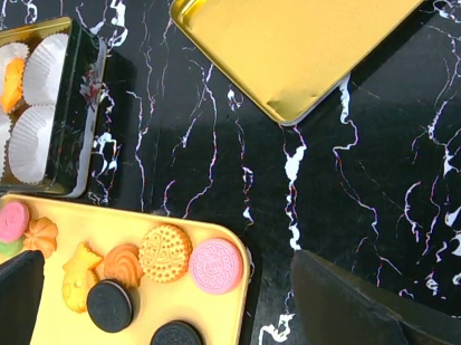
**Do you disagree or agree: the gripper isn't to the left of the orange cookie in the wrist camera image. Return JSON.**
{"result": "agree"}

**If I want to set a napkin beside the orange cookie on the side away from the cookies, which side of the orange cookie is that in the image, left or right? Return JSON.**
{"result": "left"}

